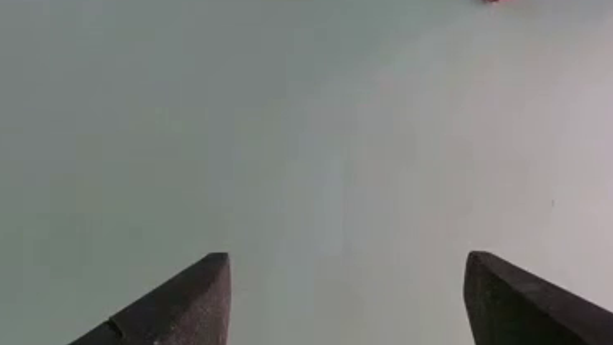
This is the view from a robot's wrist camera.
what depth is the point at (131, 45) at approx. 20.9 centimetres
what depth is the point at (496, 205) at approx. 25.9 centimetres
what depth is the point at (321, 119) at approx. 23.2 centimetres
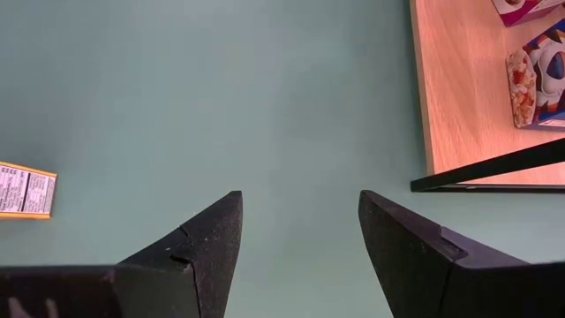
what depth is the point at (500, 177) at approx. 25.2 centimetres
what depth is the point at (356, 303) at approx. 27.0 centimetres
what depth is the point at (332, 169) at approx. 29.8 centimetres
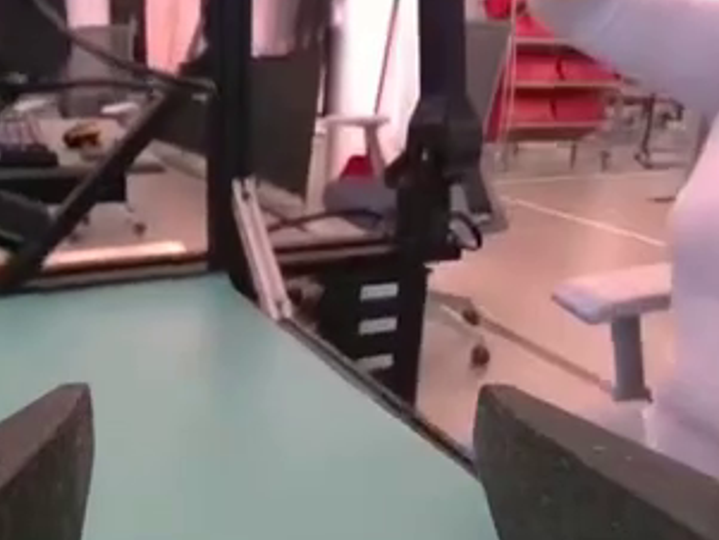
what depth is the point at (464, 455) at approx. 49.0 centimetres
what depth is the point at (204, 538) at approx. 37.9 centimetres
what depth is the point at (550, 271) at approx. 387.9 centimetres
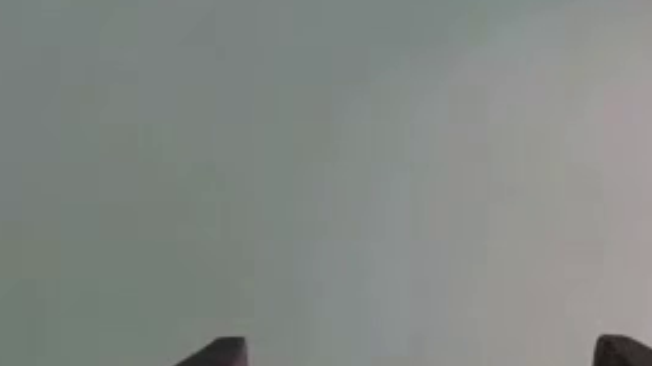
what depth is the point at (449, 1) at approx. 25.1 centimetres
what depth is the point at (369, 37) at approx. 23.9 centimetres
what depth is the point at (146, 272) at approx. 20.3 centimetres
